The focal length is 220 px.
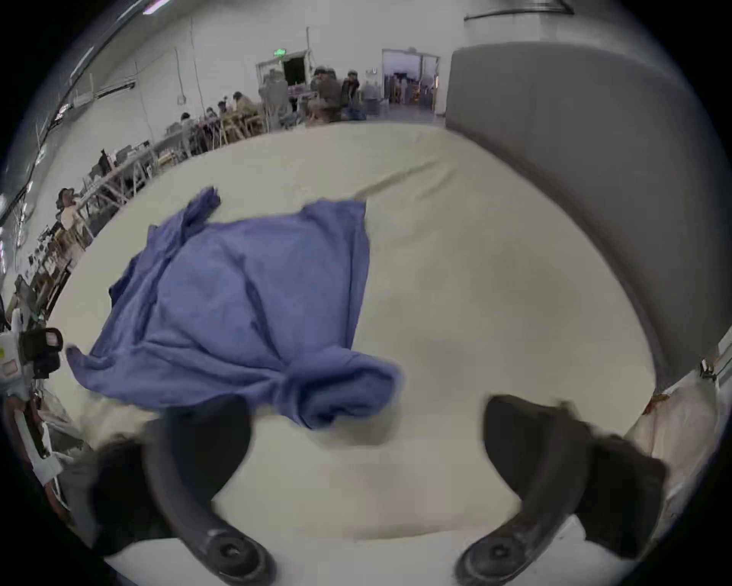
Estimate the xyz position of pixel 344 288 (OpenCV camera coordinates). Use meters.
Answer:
(-0.023, -0.005, 0.229)

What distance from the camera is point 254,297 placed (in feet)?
0.727

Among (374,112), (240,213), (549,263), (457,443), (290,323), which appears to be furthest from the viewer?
(374,112)

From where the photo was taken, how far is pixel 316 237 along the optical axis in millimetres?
275

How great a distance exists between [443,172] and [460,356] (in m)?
0.460

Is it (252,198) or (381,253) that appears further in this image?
(252,198)

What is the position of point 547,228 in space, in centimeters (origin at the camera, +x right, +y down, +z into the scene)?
(37.8, -13.4, 33.3)

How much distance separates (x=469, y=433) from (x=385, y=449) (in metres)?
0.074

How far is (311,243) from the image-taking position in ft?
0.881

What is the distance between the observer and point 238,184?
1.528 ft

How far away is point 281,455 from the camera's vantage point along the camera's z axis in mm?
140

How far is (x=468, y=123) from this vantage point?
0.718 metres

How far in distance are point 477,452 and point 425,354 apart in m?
0.106

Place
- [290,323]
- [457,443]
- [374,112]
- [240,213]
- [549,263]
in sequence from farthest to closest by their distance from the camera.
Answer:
[374,112]
[240,213]
[549,263]
[290,323]
[457,443]

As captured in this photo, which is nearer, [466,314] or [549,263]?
[466,314]

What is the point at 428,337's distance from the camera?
206 mm

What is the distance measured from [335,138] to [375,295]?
78.7 centimetres

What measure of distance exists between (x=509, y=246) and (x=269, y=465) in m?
0.410

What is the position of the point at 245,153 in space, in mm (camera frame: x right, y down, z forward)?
(-514, -597, 708)

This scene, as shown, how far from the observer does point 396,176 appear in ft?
1.422

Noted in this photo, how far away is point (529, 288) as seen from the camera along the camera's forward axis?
240mm

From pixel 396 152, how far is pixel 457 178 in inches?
9.12

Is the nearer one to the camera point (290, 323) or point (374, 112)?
point (290, 323)
